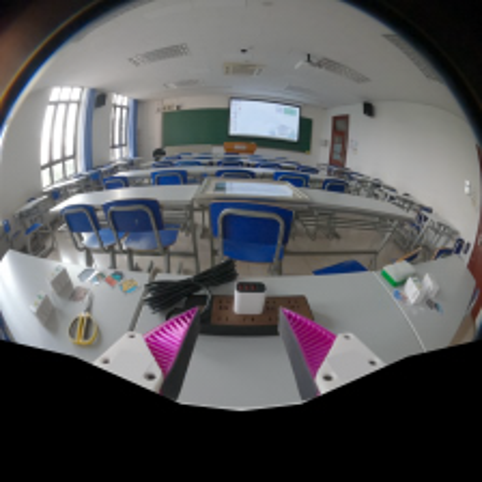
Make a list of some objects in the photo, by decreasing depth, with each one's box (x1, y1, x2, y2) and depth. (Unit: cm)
1. projector screen: [228, 99, 299, 142], 557.6 cm
2. green chalkboard: [161, 108, 312, 153], 547.2 cm
3. wooden podium: [224, 142, 256, 155], 492.3 cm
4. black wall speaker: [364, 103, 374, 116], 309.7 cm
5. blue chair: [321, 179, 349, 194], 182.1 cm
6. blue chair: [273, 172, 310, 187], 179.0 cm
7. blue chair: [151, 170, 187, 185], 171.2 cm
8. blue chair: [103, 176, 129, 189], 154.8 cm
9. blue chair: [103, 200, 179, 273], 111.0 cm
10. blue chair: [312, 260, 368, 275], 107.0 cm
11. blue chair: [209, 202, 293, 275], 88.5 cm
12. black cable bundle: [144, 260, 239, 312], 29.8 cm
13. brown power strip: [211, 295, 314, 327], 29.8 cm
14. white power adapter: [235, 282, 267, 314], 28.0 cm

